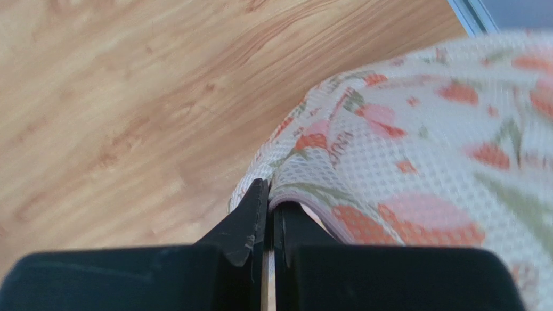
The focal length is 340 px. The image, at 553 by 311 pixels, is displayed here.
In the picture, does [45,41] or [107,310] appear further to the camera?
[45,41]

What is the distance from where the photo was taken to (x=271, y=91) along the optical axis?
1.217 feet

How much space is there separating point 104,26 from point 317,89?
25.9 cm

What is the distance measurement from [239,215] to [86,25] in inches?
15.88

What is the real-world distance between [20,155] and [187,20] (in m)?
0.265

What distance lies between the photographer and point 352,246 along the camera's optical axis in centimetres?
3.5

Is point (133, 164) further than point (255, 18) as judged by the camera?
Yes

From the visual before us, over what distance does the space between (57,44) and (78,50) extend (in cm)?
2.9

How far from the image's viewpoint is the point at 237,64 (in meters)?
0.374

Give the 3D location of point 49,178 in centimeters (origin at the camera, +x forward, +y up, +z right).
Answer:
(41.2, -2.8, -27.6)

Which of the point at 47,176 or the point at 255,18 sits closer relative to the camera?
the point at 255,18

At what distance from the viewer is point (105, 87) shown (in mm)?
398

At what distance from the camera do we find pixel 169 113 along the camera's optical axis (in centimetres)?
38.9

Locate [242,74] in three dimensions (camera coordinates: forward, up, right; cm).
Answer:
(37.4, 8.8, -3.7)

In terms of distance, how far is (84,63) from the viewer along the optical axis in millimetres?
400

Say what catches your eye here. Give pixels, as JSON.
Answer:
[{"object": "laundry bag", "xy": [449, 143]}]

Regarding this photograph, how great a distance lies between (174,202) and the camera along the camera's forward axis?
39.5cm

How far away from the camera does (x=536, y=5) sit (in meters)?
0.304
